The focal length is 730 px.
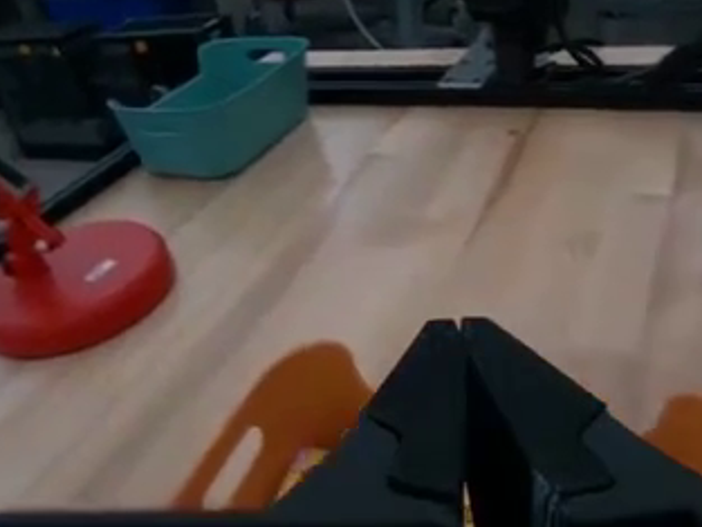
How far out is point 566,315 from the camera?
458 mm

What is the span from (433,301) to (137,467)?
21.1 cm

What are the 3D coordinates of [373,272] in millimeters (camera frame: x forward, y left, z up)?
(536, -17, -6)

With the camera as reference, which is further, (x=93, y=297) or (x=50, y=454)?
(x=93, y=297)

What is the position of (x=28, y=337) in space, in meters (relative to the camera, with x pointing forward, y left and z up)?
(0.510, 0.222, -0.050)

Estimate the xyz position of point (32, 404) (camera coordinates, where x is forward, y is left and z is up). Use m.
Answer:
(0.477, 0.204, -0.090)

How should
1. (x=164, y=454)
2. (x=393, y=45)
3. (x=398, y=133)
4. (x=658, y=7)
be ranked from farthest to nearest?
(x=393, y=45), (x=658, y=7), (x=398, y=133), (x=164, y=454)

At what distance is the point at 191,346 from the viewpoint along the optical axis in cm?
49.8

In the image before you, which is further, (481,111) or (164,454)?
(481,111)

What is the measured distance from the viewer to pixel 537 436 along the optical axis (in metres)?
0.069

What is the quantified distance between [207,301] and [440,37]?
285.5 cm

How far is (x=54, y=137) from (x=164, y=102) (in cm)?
261.1

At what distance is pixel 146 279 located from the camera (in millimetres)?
539

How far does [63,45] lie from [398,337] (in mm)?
2778

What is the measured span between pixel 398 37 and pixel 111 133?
4.137 ft

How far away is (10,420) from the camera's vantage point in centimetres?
46.6

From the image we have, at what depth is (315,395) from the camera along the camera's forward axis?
14.38 inches

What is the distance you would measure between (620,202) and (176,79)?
7.556ft

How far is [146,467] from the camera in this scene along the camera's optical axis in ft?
1.353

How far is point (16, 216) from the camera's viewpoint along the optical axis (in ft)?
1.701

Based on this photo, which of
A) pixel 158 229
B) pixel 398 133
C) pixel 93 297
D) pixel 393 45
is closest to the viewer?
pixel 93 297

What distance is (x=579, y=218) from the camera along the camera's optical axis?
1.796 ft

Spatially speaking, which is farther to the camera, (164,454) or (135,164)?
(135,164)
